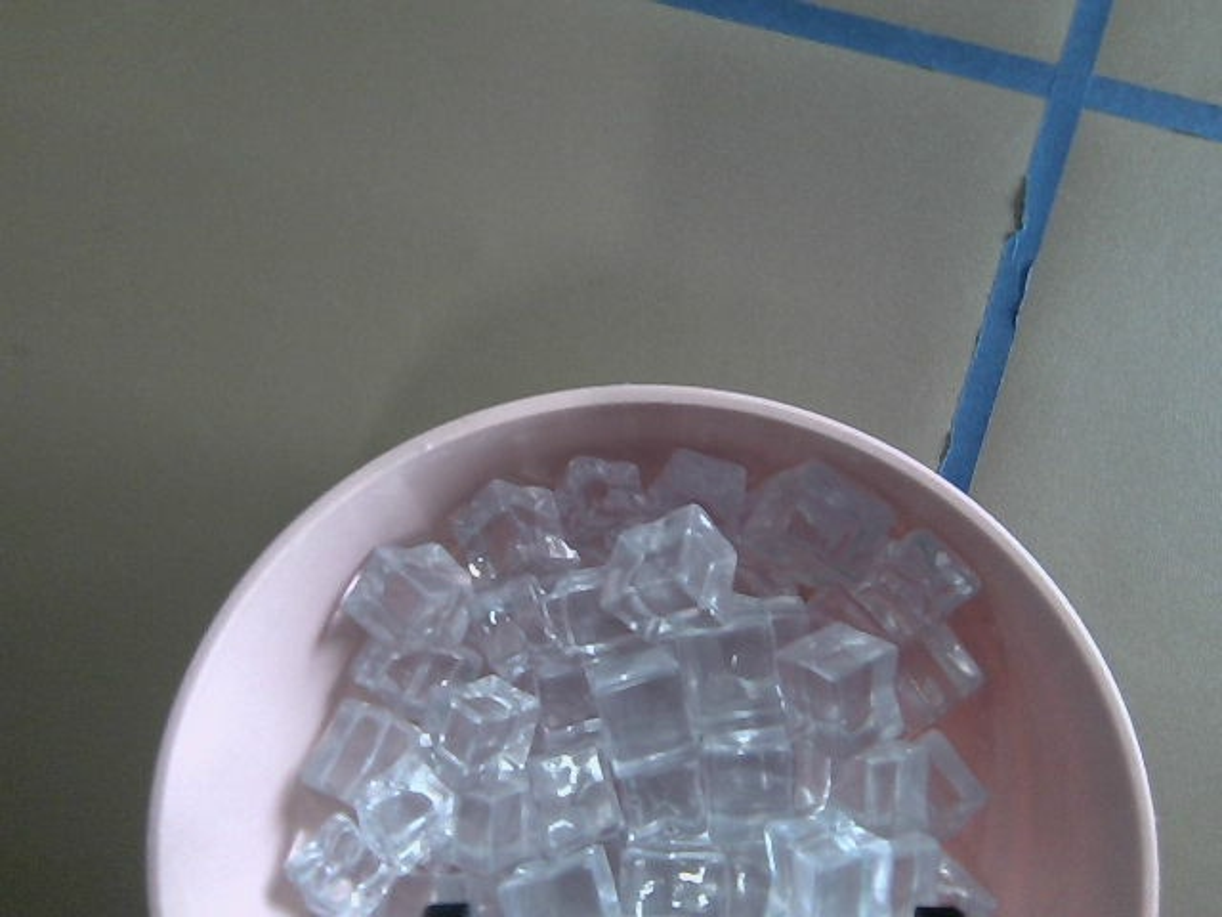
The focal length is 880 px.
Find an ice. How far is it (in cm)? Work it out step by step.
Location: (409, 593)
Edge pixels: (342, 598), (470, 592)
Apparent size = sqrt((470 - 342)^2 + (598 - 592)^2) = 128 px
Physical size: about 3.1 cm
Depth = focal length * physical size / apparent size = 880 * 3.1 / 128 = 21.3 cm
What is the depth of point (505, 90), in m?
0.27
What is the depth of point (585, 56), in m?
0.27
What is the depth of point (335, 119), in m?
0.27
